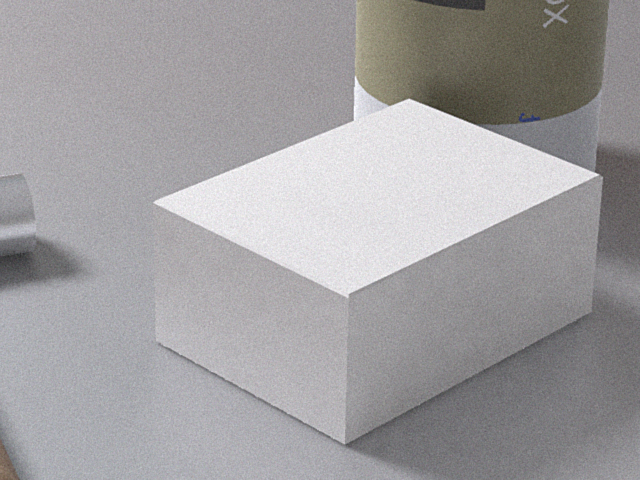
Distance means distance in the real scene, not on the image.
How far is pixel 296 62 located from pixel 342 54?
0.069 feet

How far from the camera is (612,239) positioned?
73.8cm

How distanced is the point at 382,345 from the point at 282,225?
4.9 centimetres

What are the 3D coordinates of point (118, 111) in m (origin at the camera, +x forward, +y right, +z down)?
(0.827, -0.078, -0.050)

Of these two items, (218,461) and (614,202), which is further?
(614,202)

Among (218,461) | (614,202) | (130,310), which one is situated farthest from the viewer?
(614,202)

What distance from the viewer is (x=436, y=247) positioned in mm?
622

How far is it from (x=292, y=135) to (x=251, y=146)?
0.018 meters

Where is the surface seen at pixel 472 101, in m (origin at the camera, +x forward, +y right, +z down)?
(0.720, 0.051, -0.047)

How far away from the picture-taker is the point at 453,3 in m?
0.706

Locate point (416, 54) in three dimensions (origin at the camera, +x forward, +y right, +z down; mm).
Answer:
(720, 32, -62)

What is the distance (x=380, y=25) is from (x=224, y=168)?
9.1cm

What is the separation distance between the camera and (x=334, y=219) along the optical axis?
0.637 meters

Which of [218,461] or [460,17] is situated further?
[460,17]

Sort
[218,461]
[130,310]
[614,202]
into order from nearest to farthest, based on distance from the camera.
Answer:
1. [218,461]
2. [130,310]
3. [614,202]

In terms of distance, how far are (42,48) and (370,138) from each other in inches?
9.37

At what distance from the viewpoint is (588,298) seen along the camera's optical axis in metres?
0.686

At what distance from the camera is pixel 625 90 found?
2.801 ft

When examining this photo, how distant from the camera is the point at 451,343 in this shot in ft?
2.098

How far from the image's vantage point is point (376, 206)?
645 millimetres

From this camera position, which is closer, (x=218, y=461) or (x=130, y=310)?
(x=218, y=461)

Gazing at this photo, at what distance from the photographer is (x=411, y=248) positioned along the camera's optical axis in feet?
2.039

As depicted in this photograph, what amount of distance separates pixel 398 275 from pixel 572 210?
0.261 ft
